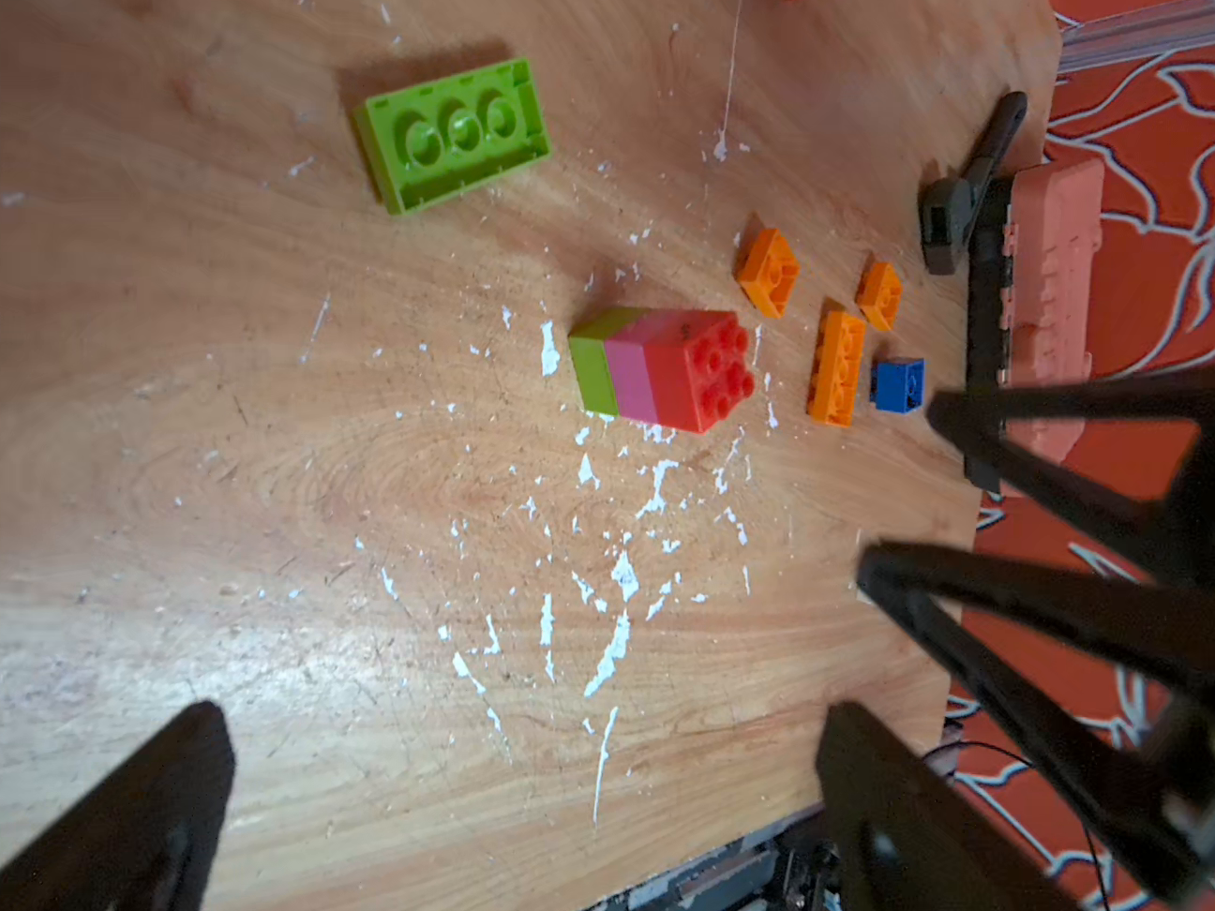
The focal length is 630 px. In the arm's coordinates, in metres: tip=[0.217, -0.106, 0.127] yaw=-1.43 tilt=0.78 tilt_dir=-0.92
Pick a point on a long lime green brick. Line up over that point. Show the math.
Long lime green brick: at (445, 134)
Going straight down, the gripper lands at: (256, 526)
Error right in the image ≈ 0.059 m
Error up in the image ≈ 0.108 m
Image right, in the arm's axes = (cos(yaw), sin(yaw)) = (cos(-1.43), sin(-1.43)) = (0.140, -0.990)
Image up, in the arm's axes = (-sin(yaw), cos(yaw)) = (0.990, 0.140)
Move = error right × image right + error up × image up = 0.059 × (0.140, -0.990) + 0.108 × (0.990, 0.140) = (0.115, -0.043) m
Target = tip + move = (0.217, -0.106) + (0.115, -0.043) = (0.332, -0.149) m
Distance to move = √(0.115² + (-0.043)²) = 0.123 m
Lined up before moving (within 0.02 m)? 0.123 ≥ 0.02, so no
